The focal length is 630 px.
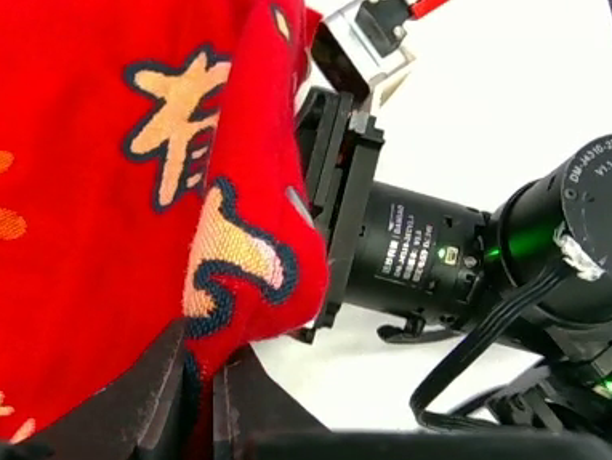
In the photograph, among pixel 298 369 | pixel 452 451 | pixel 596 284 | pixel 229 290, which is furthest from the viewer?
pixel 298 369

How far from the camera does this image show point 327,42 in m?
0.279

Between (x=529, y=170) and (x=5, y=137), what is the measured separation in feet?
1.248

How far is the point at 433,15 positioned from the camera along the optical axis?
49.1 cm

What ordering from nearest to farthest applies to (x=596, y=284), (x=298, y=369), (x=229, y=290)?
(x=229, y=290) → (x=596, y=284) → (x=298, y=369)

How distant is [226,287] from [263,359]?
0.292 metres

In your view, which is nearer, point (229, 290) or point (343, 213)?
point (229, 290)

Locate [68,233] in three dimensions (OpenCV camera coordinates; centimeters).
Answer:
(-9.6, 0.1, 24.4)

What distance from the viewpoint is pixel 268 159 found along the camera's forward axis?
137 mm

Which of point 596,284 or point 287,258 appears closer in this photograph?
point 287,258

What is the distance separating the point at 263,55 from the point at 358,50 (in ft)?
0.424

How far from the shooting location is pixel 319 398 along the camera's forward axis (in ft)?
1.334

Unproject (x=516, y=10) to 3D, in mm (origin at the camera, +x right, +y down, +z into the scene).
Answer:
(162, -170, 518)

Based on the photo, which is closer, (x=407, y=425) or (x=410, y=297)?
(x=410, y=297)

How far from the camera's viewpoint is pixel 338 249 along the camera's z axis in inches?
9.72

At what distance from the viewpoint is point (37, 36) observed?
10.08 inches

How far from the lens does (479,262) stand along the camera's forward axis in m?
0.266

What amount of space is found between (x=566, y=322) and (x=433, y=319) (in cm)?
5.5

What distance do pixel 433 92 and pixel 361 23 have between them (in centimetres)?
21.2

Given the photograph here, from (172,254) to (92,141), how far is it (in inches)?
2.37

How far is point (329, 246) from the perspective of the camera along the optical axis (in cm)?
24.8

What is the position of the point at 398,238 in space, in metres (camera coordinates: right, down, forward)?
(0.037, 0.004, 0.261)

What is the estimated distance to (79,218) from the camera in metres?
0.248
